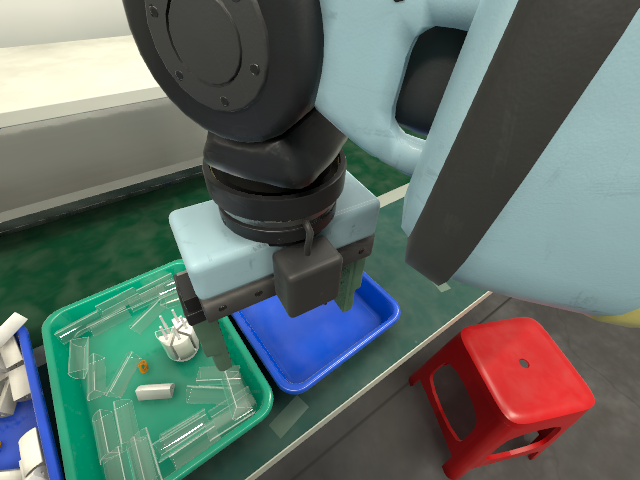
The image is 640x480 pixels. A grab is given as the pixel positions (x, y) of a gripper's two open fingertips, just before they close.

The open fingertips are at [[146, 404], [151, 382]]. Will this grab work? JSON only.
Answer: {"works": true}

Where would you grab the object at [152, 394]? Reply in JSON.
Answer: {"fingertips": [[127, 389], [184, 391]]}

